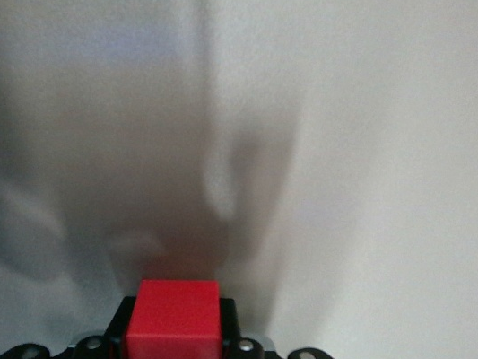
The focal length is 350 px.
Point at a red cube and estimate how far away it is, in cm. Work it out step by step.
Location: (174, 330)
Endpoints: (126, 341), (221, 341)
Apparent size = 221 − 126 = 95 px
Real size ≈ 3.4 cm
Depth = focal length × real size ÷ apparent size = 350 × 3.4 ÷ 95 = 12.5 cm
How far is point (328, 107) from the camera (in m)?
0.130
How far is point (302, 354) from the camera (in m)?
0.111
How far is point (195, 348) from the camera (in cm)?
12.7
